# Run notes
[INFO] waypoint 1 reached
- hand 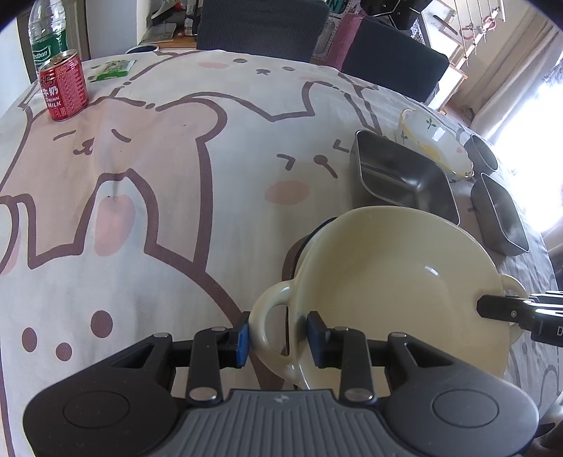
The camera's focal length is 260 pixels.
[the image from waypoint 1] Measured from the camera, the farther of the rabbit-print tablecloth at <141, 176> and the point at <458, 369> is the rabbit-print tablecloth at <141, 176>.
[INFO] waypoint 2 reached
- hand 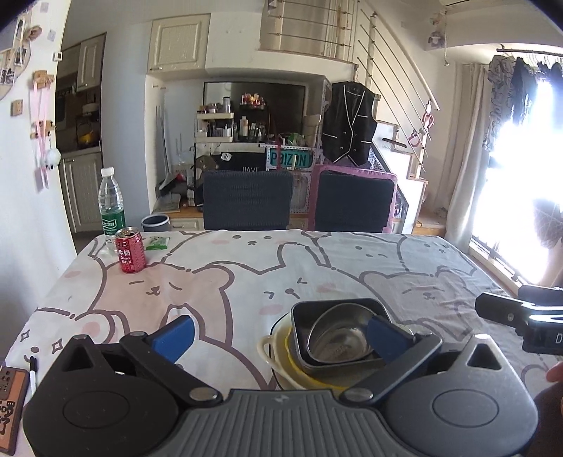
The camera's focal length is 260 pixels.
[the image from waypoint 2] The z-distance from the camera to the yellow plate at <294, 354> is 0.310 m.
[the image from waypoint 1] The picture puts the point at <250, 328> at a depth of 0.128 m.
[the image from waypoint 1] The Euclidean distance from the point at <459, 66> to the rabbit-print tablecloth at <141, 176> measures 2.560 m.
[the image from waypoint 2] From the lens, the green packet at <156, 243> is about 0.666 m away.
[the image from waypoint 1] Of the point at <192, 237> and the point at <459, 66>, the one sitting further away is the point at <459, 66>.
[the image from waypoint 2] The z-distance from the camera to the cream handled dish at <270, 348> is 0.345 m.
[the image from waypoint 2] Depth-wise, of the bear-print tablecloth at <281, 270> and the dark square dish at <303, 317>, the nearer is the dark square dish.
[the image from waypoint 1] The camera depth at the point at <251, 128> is 0.289 m.
